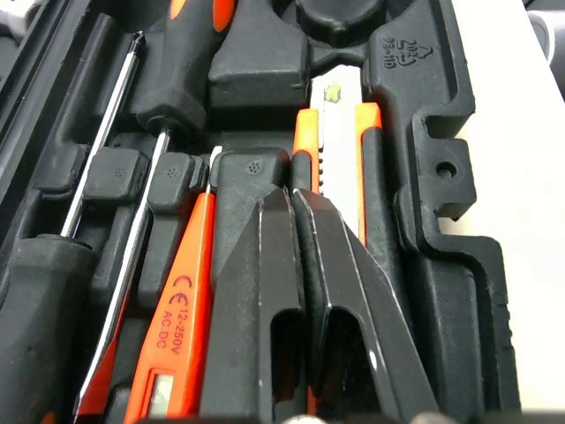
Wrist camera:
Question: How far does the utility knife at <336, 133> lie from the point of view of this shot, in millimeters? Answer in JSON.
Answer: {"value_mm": 117}

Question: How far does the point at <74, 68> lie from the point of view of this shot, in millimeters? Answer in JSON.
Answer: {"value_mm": 136}

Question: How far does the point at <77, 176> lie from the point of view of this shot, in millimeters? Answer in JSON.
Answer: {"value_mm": 119}

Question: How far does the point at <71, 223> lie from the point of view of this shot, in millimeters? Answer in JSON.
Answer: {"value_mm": 113}

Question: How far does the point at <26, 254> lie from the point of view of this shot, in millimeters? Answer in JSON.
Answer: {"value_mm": 100}

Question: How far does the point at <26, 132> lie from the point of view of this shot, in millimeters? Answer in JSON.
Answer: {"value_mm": 120}

